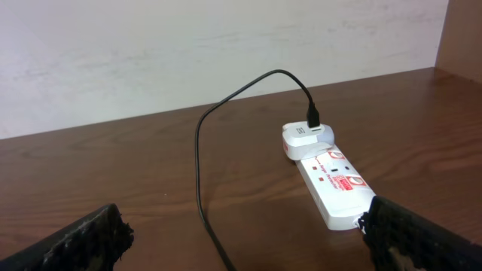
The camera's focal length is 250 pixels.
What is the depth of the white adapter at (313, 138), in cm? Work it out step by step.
Physical size ≈ 7.0 cm
Edges: (283, 143), (334, 136)
Apparent size = √((334 - 283)² + (143 - 136)²) = 51 px
Depth = focal length × physical size / apparent size = 250 × 7.0 / 51 = 34.3 cm
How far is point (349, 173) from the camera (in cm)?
30.0
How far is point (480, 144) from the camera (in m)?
0.347
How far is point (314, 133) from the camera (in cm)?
33.4
